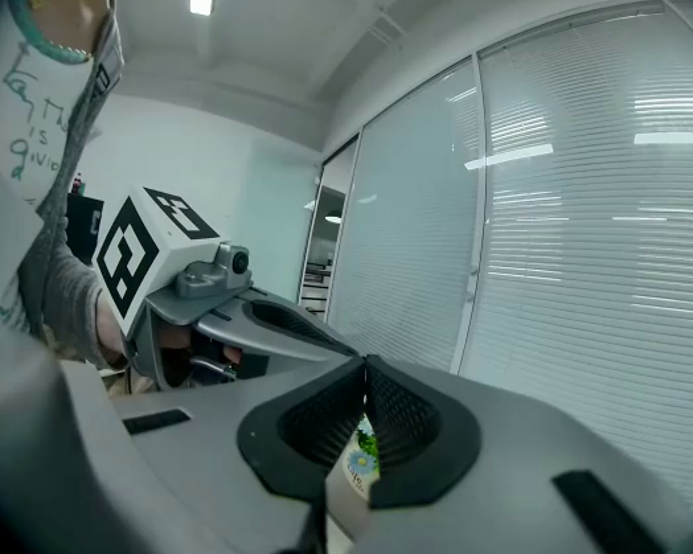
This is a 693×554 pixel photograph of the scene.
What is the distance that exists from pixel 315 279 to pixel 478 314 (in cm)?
212.3

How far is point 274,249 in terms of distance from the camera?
230.6 centimetres

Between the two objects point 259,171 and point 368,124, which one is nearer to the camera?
point 368,124

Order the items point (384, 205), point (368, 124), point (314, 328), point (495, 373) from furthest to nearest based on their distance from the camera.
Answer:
1. point (368, 124)
2. point (384, 205)
3. point (495, 373)
4. point (314, 328)

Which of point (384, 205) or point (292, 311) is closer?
point (292, 311)

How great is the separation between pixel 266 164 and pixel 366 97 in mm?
1356

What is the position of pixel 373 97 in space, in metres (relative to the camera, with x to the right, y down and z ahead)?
(0.208, -1.645, 1.417)

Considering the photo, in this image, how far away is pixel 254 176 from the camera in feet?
6.833

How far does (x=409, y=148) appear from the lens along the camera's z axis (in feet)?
3.280

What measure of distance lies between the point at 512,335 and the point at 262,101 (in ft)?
10.706

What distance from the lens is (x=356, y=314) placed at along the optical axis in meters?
1.287

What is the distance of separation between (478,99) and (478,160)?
357mm

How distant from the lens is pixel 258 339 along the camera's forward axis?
0.113 metres

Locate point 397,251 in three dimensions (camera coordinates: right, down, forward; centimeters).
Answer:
(26.6, -13.1, 101.7)

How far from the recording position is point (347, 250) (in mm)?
1485

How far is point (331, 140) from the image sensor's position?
2.150 meters

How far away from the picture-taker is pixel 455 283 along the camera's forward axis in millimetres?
713

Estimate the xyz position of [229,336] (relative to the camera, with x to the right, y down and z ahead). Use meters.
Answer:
(-0.066, 0.034, 0.105)

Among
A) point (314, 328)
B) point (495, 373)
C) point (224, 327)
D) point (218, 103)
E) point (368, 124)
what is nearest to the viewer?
point (224, 327)

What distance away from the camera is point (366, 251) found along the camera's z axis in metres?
1.257

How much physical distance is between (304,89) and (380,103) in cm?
167.1

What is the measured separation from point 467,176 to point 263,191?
2160 mm
